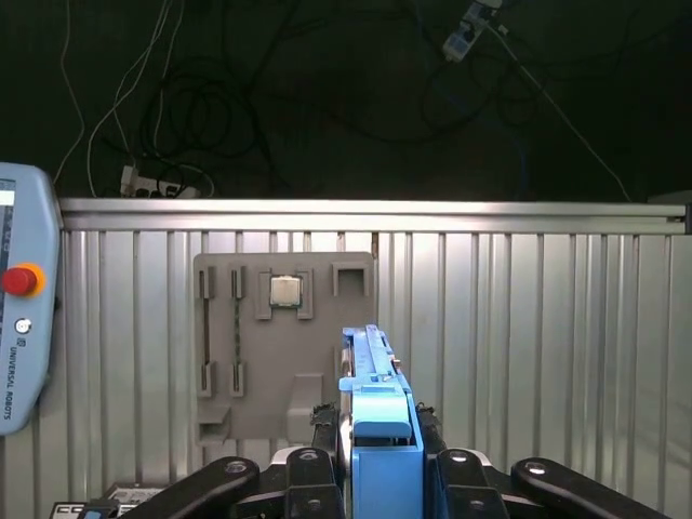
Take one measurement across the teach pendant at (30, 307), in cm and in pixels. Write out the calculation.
Physical size ≈ 27.3 cm
Edge pixels: (30, 165), (30, 415)
Size in the image = 415 - 165 = 250 px
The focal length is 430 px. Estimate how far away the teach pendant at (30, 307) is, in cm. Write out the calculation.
Depth = focal length × physical size / size in the image = 430 × 27.3 / 250 = 47.0 cm
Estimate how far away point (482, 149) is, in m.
1.324
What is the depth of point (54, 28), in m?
1.300
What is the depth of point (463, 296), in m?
0.507
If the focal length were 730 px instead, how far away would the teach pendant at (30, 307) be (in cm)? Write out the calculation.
Depth = focal length × physical size / size in the image = 730 × 27.3 / 250 = 79.7 cm
